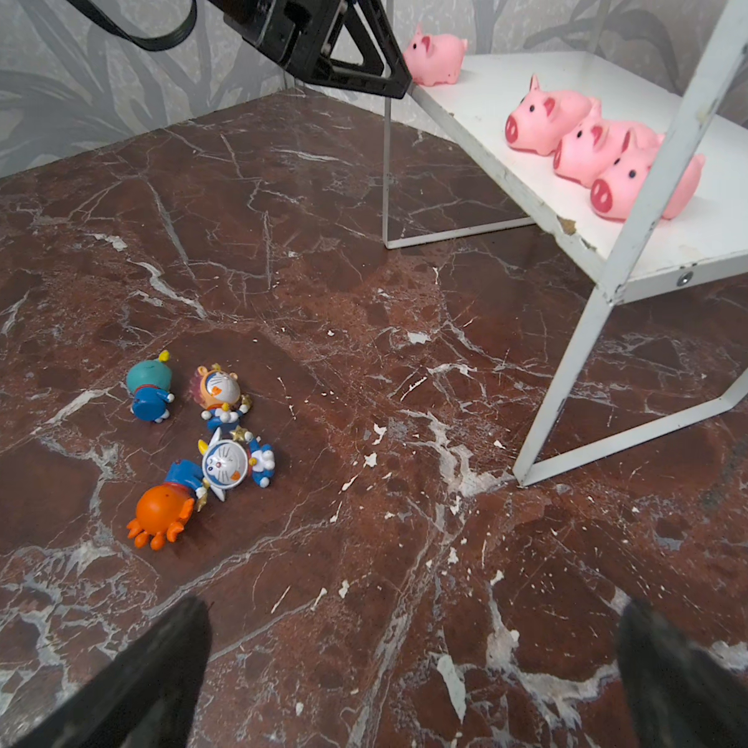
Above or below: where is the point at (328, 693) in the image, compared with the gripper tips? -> below
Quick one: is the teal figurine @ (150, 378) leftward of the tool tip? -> yes
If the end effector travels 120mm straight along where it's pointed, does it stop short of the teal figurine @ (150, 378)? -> yes
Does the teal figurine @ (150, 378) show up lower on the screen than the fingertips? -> no
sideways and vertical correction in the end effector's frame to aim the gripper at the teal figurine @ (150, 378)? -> left by 182mm, down by 51mm
